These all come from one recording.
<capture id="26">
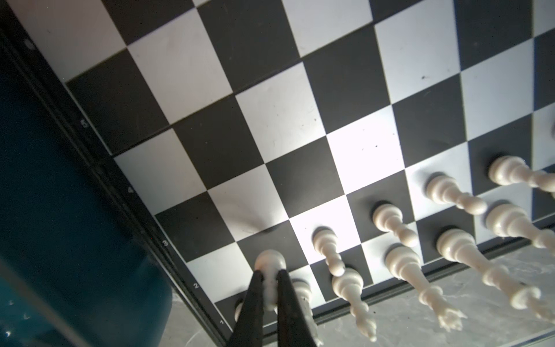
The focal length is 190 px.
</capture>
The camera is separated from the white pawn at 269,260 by 9.5 centimeters.
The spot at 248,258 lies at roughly 12.4 centimeters from the camera.
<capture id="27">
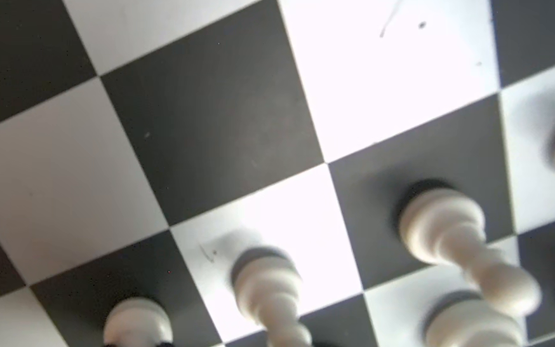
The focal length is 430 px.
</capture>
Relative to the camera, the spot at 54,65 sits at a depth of 7.0 centimeters.
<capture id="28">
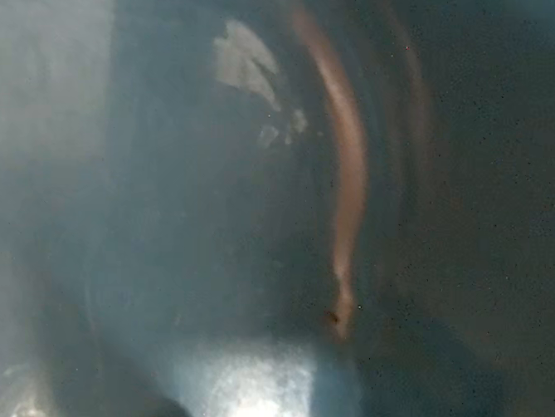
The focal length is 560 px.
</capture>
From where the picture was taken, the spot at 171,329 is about 9.9 centimeters away.
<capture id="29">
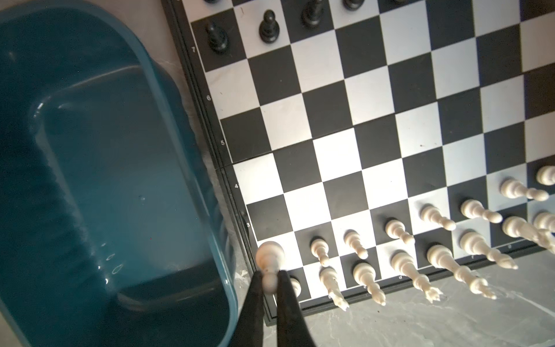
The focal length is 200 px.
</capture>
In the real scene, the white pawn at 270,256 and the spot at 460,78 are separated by 20.1 centimeters, point to point.
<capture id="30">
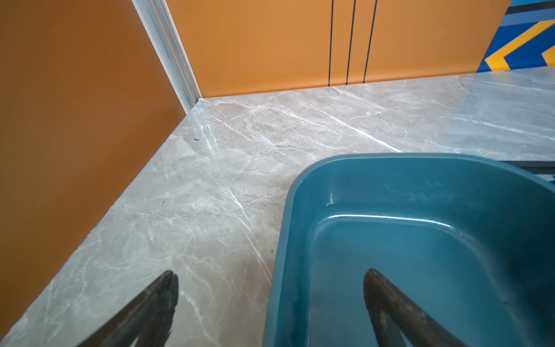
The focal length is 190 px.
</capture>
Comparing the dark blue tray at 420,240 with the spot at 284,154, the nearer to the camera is the dark blue tray at 420,240.
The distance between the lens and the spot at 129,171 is 31.6 centimeters.
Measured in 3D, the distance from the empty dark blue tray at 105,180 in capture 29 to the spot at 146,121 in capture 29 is 6.9 centimeters.
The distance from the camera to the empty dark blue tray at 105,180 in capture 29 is 18.2 centimeters.
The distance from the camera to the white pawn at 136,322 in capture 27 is 9.4 centimeters.
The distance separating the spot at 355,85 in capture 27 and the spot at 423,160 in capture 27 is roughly 2.3 centimeters.
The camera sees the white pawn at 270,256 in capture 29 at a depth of 9.7 centimeters.
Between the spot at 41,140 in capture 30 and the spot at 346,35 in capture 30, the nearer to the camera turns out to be the spot at 41,140 in capture 30.
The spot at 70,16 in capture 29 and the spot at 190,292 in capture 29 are 22.7 centimeters apart.
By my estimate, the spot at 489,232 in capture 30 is 14.6 centimeters from the camera.
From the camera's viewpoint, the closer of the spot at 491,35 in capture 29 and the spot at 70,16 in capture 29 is the spot at 70,16 in capture 29.
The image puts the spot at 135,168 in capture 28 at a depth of 9.1 centimeters.
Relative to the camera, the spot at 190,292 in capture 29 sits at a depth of 20.5 centimeters.
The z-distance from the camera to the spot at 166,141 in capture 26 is 10.1 centimeters.
